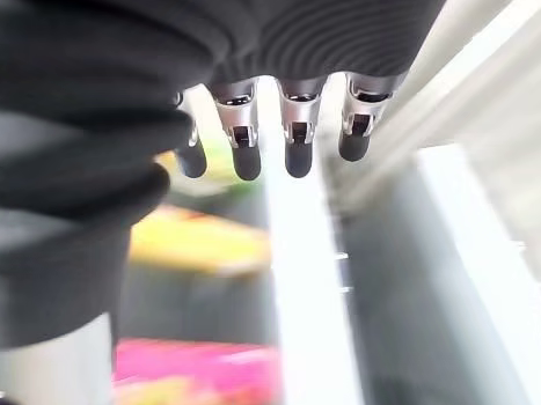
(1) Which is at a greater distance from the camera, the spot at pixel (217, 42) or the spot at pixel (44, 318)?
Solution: The spot at pixel (44, 318) is further.
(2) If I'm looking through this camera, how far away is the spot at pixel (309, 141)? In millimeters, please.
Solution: Around 169 mm.
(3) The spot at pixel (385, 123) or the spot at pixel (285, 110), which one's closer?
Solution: That would be the spot at pixel (285, 110).
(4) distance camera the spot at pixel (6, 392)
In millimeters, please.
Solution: That's 127 mm.
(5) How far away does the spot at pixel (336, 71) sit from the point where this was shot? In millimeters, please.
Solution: I'd estimate 98 mm.
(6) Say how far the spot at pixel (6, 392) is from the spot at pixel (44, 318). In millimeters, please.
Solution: About 58 mm.
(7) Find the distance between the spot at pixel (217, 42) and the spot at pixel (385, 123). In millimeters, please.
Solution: Best guess: 1293 mm.
